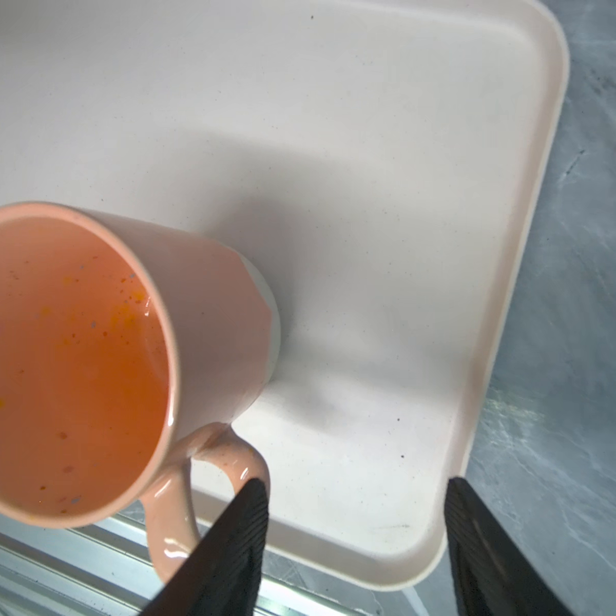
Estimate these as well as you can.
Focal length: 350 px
distance camera to the peach-orange mug @ (98, 328):
6.3in
claw alignment to the peach-orange mug @ (98, 328):
Left: 4.6in, then up: 0.2in
